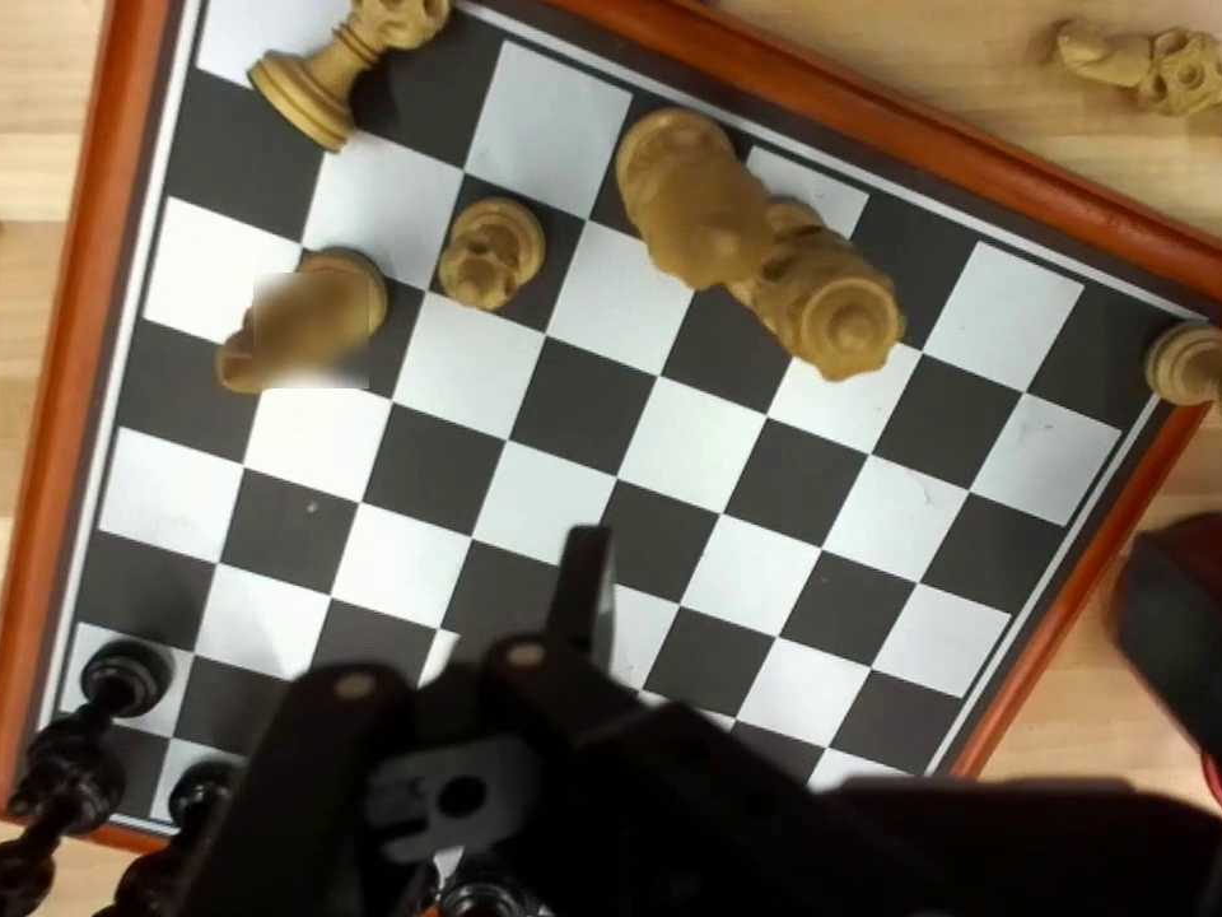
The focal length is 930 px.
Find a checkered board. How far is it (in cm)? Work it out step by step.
Pixel: (856, 520)
Opposite edges: (105, 367), (1072, 565)
Span in the image = sqrt((1072 - 105)^2 + (565 - 367)^2) = 987 px
Actual span: about 33.8 cm
Depth = focal length * actual span / span in the image = 930 * 33.8 / 987 = 31.8 cm
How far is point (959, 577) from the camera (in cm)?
34.5
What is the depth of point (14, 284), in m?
0.307
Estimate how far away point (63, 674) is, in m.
0.339
